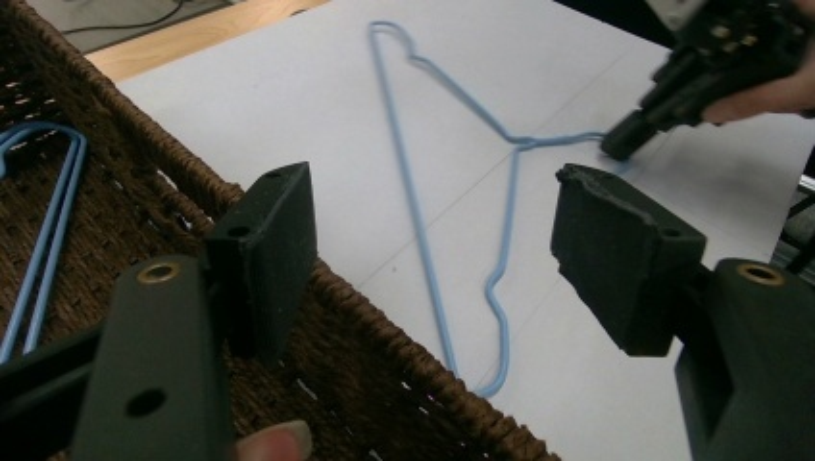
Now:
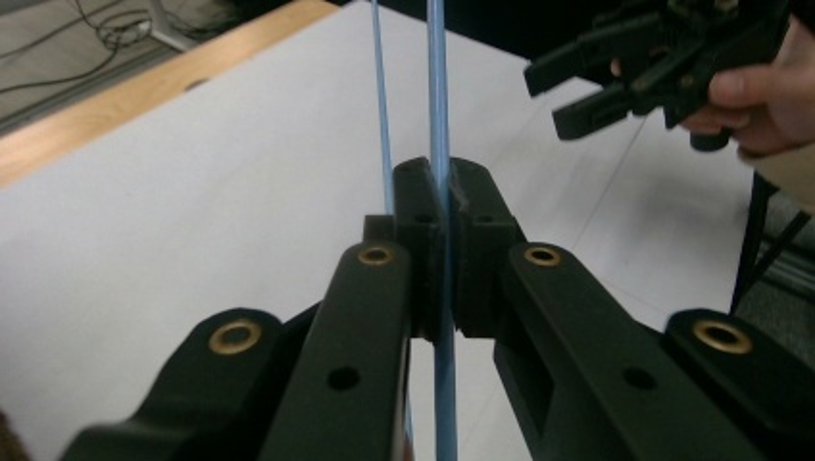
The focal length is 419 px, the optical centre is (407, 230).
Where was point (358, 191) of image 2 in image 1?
[455, 104]
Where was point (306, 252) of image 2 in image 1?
[412, 144]
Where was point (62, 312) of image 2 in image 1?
[213, 163]
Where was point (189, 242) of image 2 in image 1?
[311, 126]
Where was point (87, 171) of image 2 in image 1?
[220, 64]
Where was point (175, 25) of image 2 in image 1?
out of view
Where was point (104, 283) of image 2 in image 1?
[244, 147]
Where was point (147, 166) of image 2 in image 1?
[269, 65]
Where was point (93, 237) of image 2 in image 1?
[230, 113]
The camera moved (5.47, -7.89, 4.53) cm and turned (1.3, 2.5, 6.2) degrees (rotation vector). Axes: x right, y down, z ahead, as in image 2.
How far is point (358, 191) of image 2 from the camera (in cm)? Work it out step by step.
Match in image 1: (455, 104)
Lens distortion: small
Corrected for the turn = (455, 104) rotated by (-1.3, -2.5, -6.2) degrees = (423, 111)
Disparity in y = 111 - 191 = -80 px
Pixels from centre = 111 - 230 = -119 px
Depth = (focal length * move down - pixels from centre * move ahead) / disparity = (419 * (-7.89) - (-119) * 4.53) / (-80) = (-3305.91 - (-539.07)) / (-80) = -2766.84 / (-80) = 34.6 cm
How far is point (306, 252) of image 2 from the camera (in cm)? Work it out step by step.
Match in image 1: (412, 144)
Lens distortion: small
Corrected for the turn = (412, 144) rotated by (-1.3, -2.5, -6.2) degrees = (385, 155)
Disparity in y = 155 - 252 = -97 px
Pixels from centre = 155 - 230 = -75 px
Depth = (focal length * move down - pixels from centre * move ahead) / disparity = (419 * (-7.89) - (-75) * 4.53) / (-97) = (-3305.91 - (-339.75)) / (-97) = -2966.16 / (-97) = 30.6 cm
